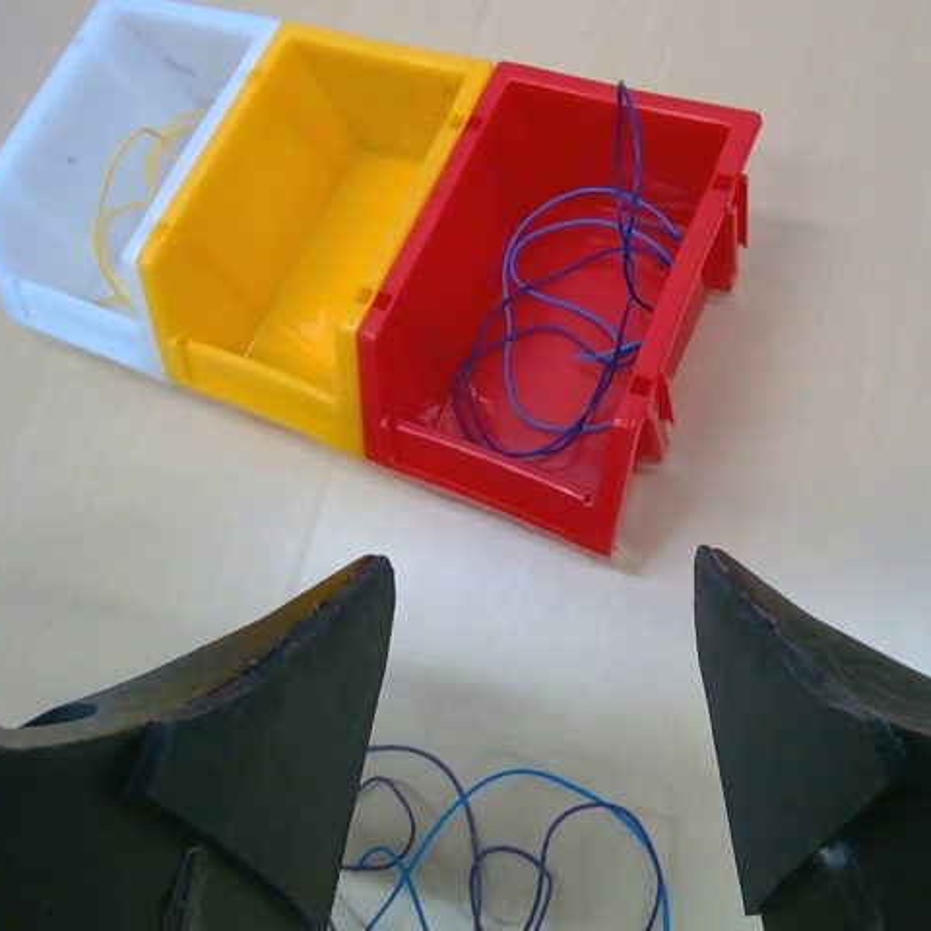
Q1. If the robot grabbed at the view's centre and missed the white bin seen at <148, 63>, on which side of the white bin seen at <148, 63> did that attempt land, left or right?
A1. right

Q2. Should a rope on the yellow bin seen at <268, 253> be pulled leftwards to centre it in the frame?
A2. no

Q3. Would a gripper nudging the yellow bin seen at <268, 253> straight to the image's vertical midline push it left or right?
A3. right

